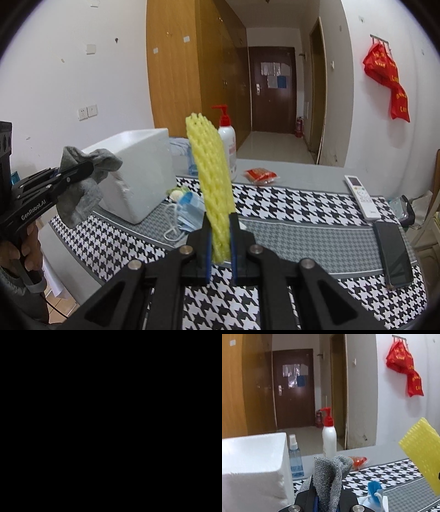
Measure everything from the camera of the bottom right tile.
(1) Is the sleeve seen at (x=428, y=455) further away from the camera than the grey sock seen at (x=331, y=490)?
[1] Yes
[2] No
Solution: 1
(2) Estimate the camera's range to the blue spray bottle seen at (x=296, y=462).
[1] 435mm
[2] 199mm
[3] 948mm
Solution: 1
(3) Find the depth of the white foam box seen at (x=237, y=472).
[1] 59mm
[2] 82mm
[3] 116mm
[4] 162mm
Solution: 4
